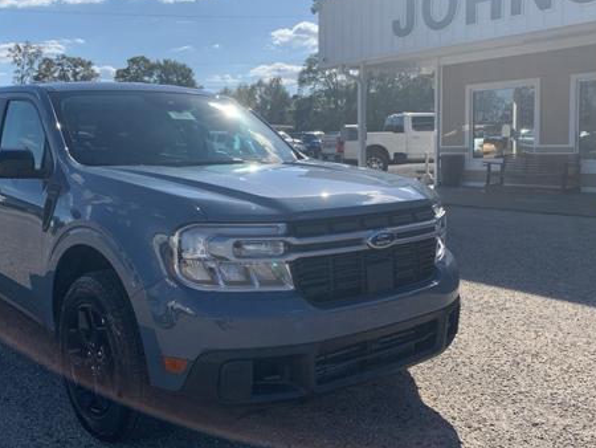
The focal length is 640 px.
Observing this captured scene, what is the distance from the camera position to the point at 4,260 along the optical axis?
396 cm

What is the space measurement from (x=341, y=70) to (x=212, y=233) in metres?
14.8

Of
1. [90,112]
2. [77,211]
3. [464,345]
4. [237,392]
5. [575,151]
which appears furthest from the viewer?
[575,151]

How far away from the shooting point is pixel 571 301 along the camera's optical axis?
5700mm

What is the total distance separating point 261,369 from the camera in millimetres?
2682

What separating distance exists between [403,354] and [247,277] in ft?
3.08

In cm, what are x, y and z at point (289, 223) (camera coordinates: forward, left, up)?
(274, 4, 0)

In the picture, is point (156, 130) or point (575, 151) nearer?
point (156, 130)

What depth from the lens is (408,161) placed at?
24.1 meters

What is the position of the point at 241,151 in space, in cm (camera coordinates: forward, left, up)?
(419, 37, 47)

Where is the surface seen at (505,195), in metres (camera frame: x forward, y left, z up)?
(14.00, -4.37, 0.61)

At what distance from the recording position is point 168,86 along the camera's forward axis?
15.2ft

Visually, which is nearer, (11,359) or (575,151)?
(11,359)

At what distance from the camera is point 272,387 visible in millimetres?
2709

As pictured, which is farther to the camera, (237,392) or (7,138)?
(7,138)

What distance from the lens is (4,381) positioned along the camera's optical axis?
3.88m

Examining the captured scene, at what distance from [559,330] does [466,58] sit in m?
12.3

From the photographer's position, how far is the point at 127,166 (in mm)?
3482

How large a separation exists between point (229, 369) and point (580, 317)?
362 cm

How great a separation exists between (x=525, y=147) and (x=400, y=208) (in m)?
13.3

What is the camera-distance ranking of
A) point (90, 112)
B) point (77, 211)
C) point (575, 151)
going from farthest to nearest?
point (575, 151) → point (90, 112) → point (77, 211)

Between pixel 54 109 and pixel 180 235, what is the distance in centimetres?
162

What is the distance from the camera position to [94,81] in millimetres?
4290
